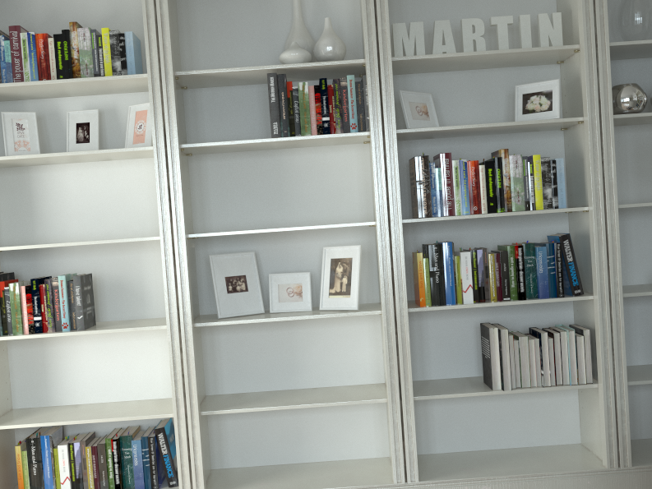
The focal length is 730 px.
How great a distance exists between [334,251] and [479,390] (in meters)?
0.94

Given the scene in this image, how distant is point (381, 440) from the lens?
3.68m

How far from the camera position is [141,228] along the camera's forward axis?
11.9ft

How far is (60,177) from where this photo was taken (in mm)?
3611

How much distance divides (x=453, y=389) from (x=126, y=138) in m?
1.95

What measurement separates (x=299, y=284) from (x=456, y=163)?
0.94 meters

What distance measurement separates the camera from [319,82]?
3.34 metres

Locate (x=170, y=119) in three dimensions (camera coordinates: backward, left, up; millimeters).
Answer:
(-3246, 693, 557)

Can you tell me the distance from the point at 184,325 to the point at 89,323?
0.50 meters

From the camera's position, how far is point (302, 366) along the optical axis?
3662 millimetres

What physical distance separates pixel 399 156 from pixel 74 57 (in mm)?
1621

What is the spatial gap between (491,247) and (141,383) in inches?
74.1

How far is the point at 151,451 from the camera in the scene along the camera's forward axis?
3415 millimetres

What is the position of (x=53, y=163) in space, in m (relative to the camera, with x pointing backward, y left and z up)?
(-3.55, 1.33, 0.40)

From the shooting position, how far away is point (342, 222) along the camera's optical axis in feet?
12.0

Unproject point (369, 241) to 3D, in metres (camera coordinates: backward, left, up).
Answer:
(-3.65, -0.22, 0.02)

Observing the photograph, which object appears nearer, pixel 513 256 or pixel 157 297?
pixel 513 256

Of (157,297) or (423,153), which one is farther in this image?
(157,297)

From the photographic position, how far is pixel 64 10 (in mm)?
3591

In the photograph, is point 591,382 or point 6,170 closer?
point 591,382

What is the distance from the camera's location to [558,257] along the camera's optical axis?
3.36 meters
